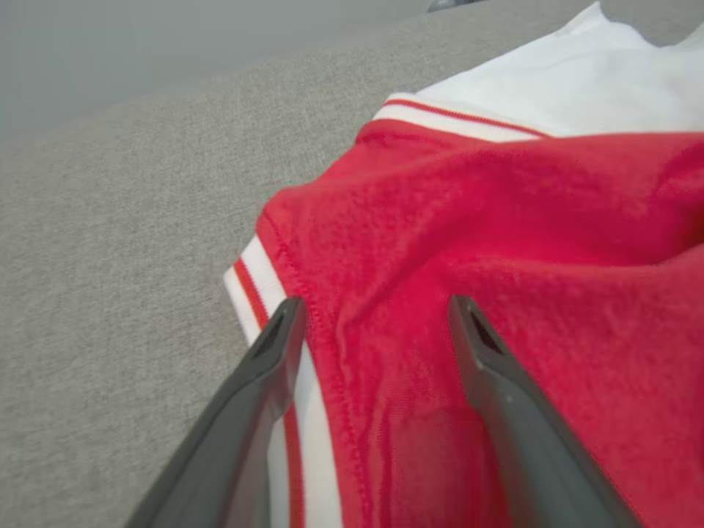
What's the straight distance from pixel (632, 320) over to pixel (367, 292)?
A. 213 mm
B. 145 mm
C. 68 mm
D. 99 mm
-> C
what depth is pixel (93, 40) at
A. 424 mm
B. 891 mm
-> A
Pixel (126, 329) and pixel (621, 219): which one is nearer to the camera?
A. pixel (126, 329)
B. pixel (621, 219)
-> B
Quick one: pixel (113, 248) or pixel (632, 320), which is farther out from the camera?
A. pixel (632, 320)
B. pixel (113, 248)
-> B
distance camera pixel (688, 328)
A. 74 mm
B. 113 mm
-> A
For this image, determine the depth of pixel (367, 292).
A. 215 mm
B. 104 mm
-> B
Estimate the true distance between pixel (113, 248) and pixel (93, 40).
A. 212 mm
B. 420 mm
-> B
